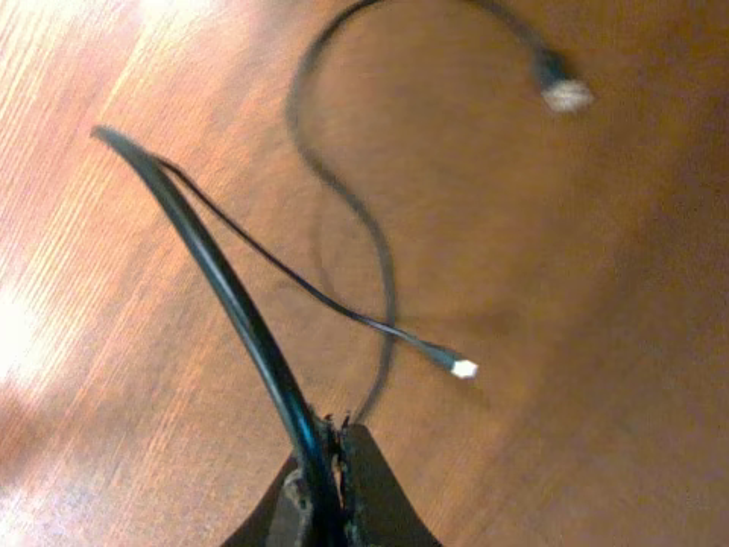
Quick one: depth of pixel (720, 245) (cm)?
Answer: 28.0 centimeters
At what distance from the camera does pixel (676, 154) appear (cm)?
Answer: 27.5 centimeters
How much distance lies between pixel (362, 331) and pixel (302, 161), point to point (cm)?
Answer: 10.0 centimeters
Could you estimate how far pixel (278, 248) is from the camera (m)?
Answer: 0.274 meters
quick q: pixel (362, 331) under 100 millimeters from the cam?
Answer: nope
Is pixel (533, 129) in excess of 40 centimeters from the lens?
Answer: nope
